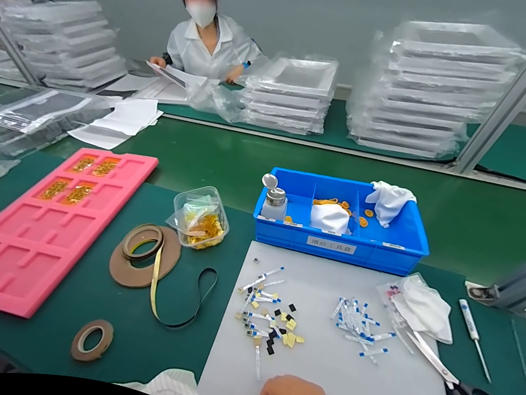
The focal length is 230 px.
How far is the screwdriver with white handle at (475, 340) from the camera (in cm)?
41.7
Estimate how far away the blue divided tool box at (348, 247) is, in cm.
56.4
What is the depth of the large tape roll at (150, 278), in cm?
52.0
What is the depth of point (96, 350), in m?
0.418
